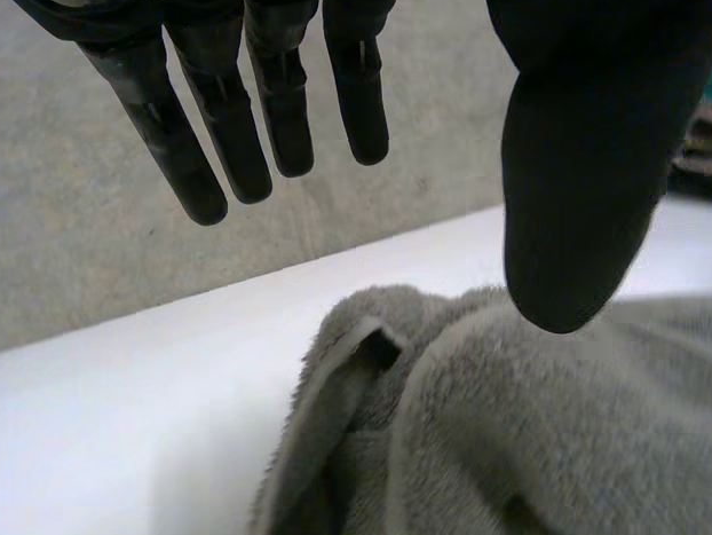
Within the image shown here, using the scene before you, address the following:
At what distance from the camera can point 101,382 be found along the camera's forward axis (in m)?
0.423

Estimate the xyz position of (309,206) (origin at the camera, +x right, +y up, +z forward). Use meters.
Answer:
(-0.070, 0.092, 0.681)

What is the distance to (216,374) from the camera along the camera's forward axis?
39.1 centimetres

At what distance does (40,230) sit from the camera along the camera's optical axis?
55.4cm

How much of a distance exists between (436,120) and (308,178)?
0.772ft

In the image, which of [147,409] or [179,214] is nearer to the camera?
[147,409]

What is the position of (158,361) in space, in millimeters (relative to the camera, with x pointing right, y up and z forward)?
(-195, -93, 442)

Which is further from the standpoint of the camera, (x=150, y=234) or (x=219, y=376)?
(x=150, y=234)

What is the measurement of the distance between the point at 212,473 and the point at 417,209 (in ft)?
1.853

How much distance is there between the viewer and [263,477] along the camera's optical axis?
0.258 metres

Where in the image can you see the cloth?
[505, 429]

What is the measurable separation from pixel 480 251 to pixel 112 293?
48.9 cm

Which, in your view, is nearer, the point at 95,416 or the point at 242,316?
the point at 95,416

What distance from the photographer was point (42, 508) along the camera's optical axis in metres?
0.270

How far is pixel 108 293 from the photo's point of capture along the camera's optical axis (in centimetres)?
59.8

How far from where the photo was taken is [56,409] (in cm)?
38.6

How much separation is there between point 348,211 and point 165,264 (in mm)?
279

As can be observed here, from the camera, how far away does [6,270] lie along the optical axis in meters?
0.549
